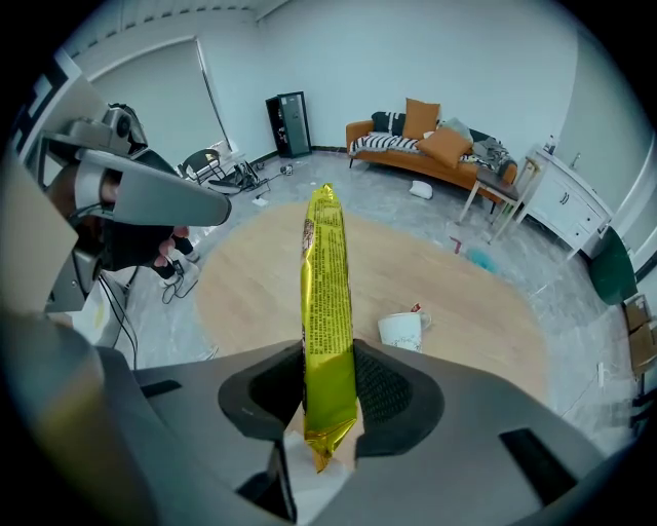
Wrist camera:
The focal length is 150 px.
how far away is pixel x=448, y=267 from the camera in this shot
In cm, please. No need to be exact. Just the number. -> 32
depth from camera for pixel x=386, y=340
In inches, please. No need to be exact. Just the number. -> 8
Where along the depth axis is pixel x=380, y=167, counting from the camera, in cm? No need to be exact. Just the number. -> 170
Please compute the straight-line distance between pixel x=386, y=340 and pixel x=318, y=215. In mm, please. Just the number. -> 196
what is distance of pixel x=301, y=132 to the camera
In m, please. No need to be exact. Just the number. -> 2.00
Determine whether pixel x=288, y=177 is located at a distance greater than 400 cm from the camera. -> No.
